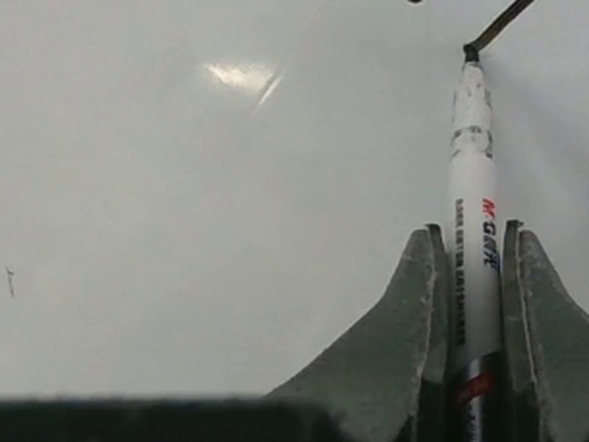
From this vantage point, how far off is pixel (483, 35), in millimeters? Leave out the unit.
176

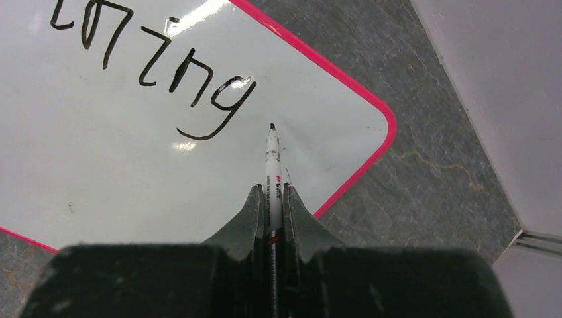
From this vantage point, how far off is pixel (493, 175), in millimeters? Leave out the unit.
526

